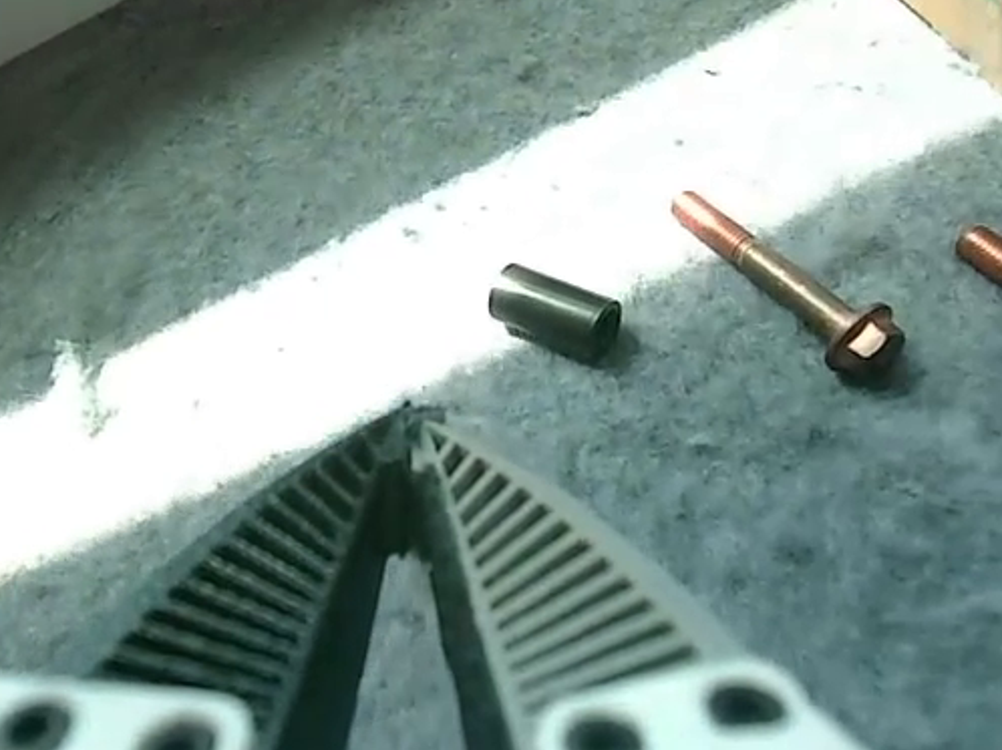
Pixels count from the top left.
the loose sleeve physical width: 18 mm
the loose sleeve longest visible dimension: 38 mm
